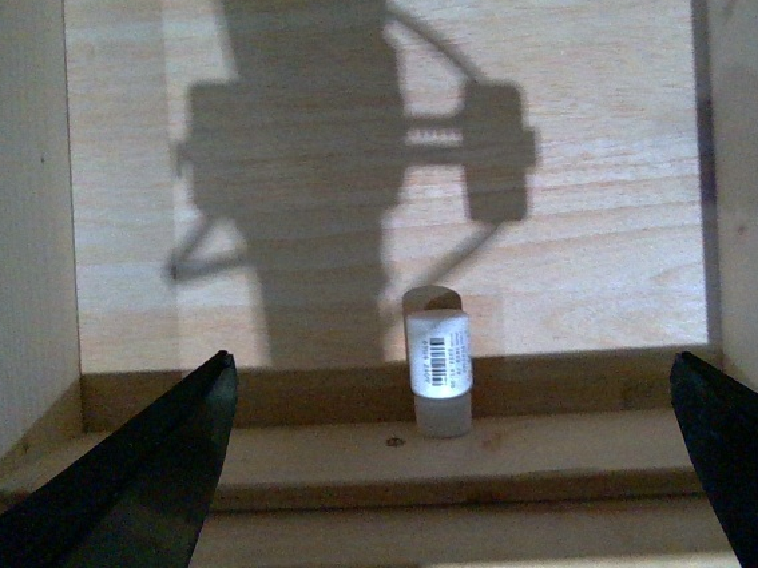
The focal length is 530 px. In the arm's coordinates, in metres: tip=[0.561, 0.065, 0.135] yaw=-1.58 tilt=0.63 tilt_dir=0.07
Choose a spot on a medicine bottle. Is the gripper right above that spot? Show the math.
Medicine bottle: at (440, 374)
Going straight down, the gripper lands at: (440, 335)
Gap right in the image ~ 0.000 m
Gap up in the image ~ -0.018 m
Image right, in the arm's axes = (cos(yaw), sin(yaw)) = (cos(-1.58), sin(-1.58)) = (-0.009, -1.000)
Image up, in the arm's axes = (-sin(yaw), cos(yaw)) = (1.000, -0.009)
Move = gap right * image right + gap up * image up = 0.000 * (-0.009, -1.000) + (-0.018) * (1.000, -0.009) = (-0.018, 0.000) m
New position = tip + move = (0.561, 0.065) + (-0.018, 0.000) = (0.543, 0.065) m
Distance to move = sqrt((-0.018)**2 + 0.000**2) = 0.018 m
Lined up (within 0.02 m)? 0.018 < 0.02, so yes
